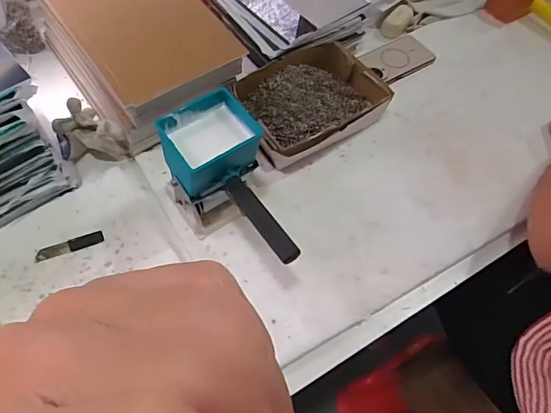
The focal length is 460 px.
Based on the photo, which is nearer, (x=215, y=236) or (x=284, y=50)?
(x=215, y=236)

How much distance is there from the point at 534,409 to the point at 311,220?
1.253 ft

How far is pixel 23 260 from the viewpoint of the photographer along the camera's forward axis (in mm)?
638

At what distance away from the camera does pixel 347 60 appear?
0.83 meters

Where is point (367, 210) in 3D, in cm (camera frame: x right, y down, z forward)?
(13.8, 0.4, 76.2)

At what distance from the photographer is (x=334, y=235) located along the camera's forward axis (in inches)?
28.75

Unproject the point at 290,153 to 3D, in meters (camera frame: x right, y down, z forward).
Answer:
(0.019, -0.082, 0.707)

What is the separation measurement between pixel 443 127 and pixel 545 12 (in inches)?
15.16

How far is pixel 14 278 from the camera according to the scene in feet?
2.05

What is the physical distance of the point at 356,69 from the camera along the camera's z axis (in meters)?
0.83

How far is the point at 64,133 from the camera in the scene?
2.346 ft

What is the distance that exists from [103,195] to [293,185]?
0.31 m

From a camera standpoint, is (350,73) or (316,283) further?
(350,73)

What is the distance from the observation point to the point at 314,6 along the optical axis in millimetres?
1084

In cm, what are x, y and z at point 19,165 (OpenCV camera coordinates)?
(-36.7, -5.8, 60.0)

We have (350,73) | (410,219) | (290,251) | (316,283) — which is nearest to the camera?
(290,251)

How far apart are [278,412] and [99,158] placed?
744 mm

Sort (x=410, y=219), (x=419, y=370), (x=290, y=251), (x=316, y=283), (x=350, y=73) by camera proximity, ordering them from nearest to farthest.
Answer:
(x=290, y=251)
(x=316, y=283)
(x=410, y=219)
(x=350, y=73)
(x=419, y=370)

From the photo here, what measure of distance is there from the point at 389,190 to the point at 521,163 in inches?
9.05

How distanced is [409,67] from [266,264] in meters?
0.49

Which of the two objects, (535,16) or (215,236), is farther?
(535,16)

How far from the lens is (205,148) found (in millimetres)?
568

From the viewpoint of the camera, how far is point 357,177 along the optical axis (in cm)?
78.9
